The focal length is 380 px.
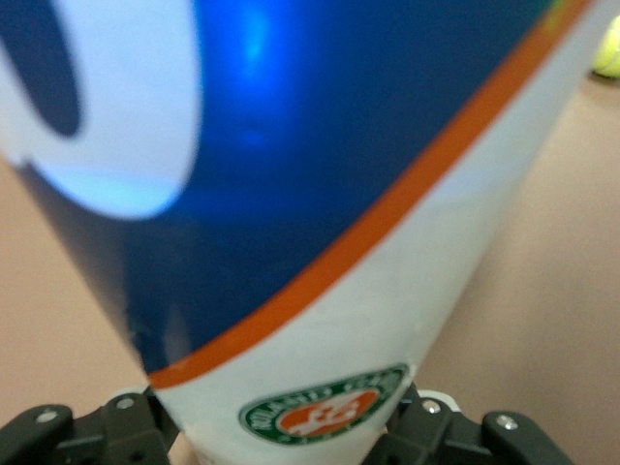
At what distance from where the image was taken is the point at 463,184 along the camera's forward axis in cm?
11.5

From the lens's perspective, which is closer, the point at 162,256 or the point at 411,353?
the point at 162,256

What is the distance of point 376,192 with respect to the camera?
0.101 meters

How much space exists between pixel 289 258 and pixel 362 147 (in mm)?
36

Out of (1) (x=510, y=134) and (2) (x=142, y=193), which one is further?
(1) (x=510, y=134)

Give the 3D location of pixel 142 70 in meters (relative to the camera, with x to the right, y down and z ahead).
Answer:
(-0.041, -0.040, 0.090)

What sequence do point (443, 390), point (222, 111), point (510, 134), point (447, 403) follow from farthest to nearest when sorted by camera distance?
point (443, 390)
point (510, 134)
point (447, 403)
point (222, 111)

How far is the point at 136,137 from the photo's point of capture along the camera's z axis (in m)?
0.101

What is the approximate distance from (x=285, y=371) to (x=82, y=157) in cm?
8.7

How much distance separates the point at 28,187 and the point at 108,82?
254mm

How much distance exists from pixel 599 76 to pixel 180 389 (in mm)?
589

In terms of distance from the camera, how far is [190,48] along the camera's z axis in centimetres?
8.6

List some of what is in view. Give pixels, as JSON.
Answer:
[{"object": "yellow-green ball", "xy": [608, 49]}]

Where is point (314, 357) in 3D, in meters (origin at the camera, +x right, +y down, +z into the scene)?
(0.000, 0.034, 0.106)

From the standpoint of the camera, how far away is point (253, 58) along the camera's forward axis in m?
0.086

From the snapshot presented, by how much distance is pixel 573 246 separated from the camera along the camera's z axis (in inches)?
10.73

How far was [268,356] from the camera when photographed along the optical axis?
10.6 cm

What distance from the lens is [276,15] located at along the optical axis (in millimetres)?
82
